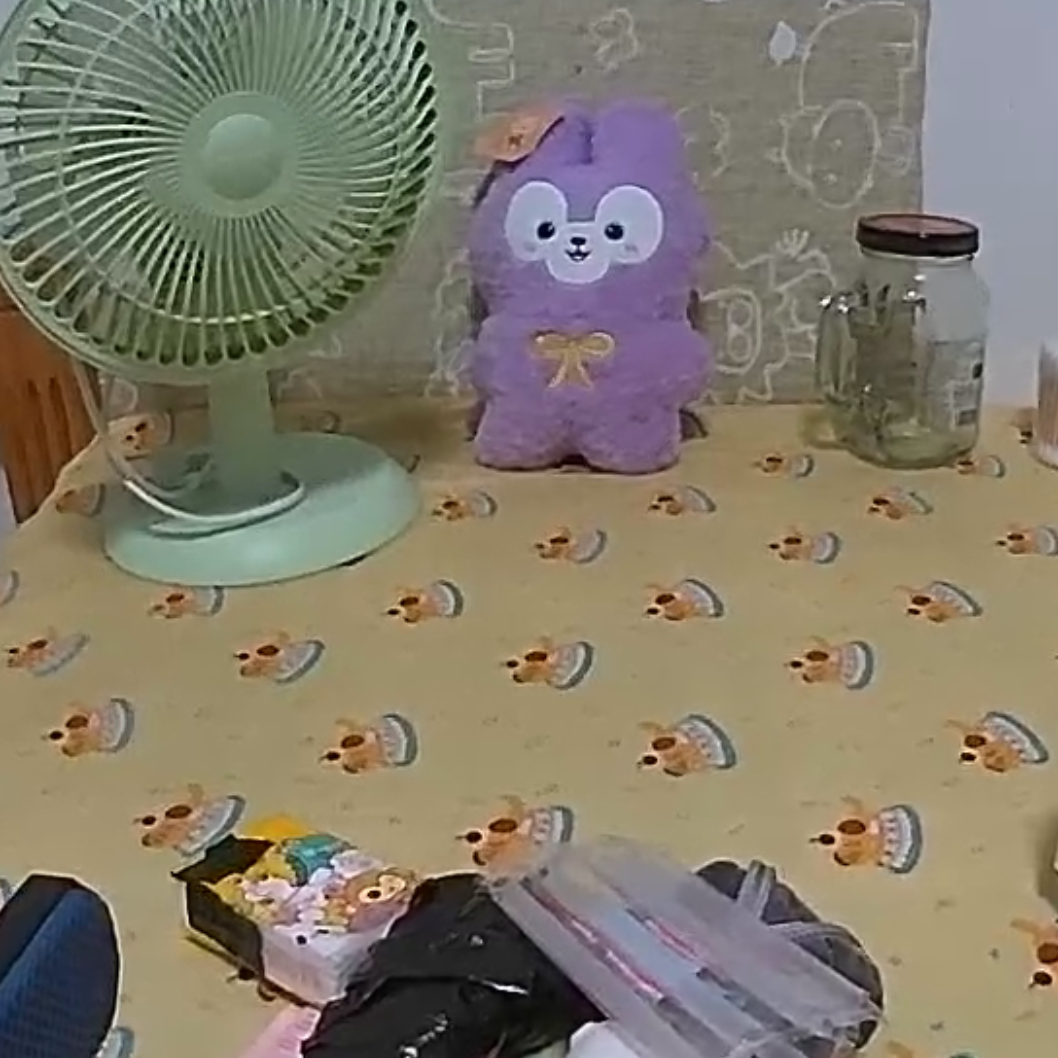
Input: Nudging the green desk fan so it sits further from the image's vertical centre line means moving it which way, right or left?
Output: Left.
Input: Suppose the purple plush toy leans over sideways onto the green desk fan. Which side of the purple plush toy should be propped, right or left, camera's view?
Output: Left.
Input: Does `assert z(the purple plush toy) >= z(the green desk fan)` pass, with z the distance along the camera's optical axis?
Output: Yes.
